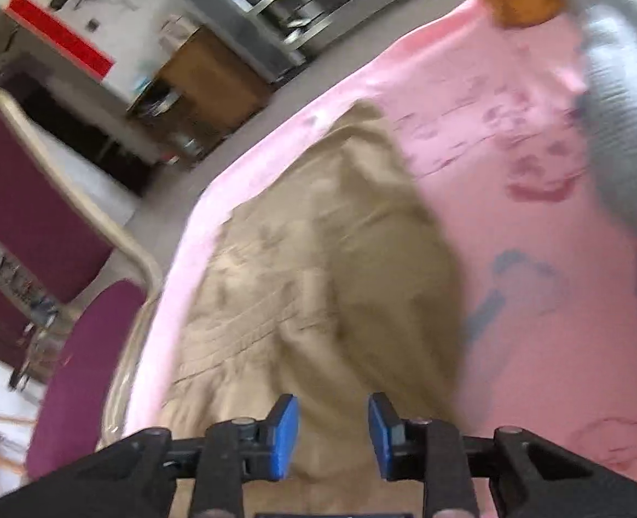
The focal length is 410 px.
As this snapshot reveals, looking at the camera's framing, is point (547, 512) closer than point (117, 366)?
Yes

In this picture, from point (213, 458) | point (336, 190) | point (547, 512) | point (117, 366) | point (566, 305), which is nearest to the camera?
point (547, 512)

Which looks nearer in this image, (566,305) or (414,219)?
(566,305)

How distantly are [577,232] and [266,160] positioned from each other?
440 mm

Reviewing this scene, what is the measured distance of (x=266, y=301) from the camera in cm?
31.4

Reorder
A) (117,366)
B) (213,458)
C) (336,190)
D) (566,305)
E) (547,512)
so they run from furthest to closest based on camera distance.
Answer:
(117,366) → (336,190) → (566,305) → (213,458) → (547,512)

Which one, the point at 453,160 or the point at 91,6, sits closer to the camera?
the point at 453,160

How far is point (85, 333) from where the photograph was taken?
2.141 ft

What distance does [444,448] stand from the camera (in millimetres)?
75

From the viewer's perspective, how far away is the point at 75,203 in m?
0.555

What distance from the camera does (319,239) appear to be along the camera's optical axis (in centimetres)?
32.1

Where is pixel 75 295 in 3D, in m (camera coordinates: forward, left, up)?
(0.733, 0.504, -0.062)

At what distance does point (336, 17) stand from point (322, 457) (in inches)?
89.11

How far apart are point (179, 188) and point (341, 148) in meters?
2.382

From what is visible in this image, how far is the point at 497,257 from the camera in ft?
0.736

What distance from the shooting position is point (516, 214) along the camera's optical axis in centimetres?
23.2

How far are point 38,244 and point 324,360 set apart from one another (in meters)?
0.701

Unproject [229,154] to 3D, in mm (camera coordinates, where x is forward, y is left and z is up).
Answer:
(2169, 493, 585)

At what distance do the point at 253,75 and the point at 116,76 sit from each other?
3.474 ft

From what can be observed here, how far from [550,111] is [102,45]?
2.886m

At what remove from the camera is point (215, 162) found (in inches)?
88.81

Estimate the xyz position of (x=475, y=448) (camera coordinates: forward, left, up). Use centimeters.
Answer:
(7.9, -3.5, -4.2)

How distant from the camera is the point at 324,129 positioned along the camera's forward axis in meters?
0.490
